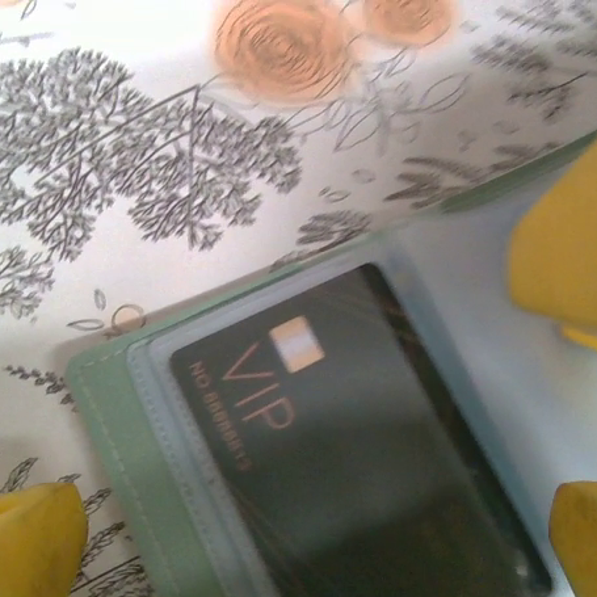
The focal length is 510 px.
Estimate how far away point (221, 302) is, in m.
0.118
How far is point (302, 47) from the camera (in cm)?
14.9
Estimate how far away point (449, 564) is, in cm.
10.8
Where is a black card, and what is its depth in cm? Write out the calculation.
Location: (373, 505)
Edges: (252, 534), (466, 427)
Span in pixels = sqrt((466 - 252)^2 + (534 - 427)^2) = 239 px
True span ≈ 5.2 cm
Distance from the camera = focal length * true span / span in pixels = 510 * 5.2 / 239 = 11.1 cm
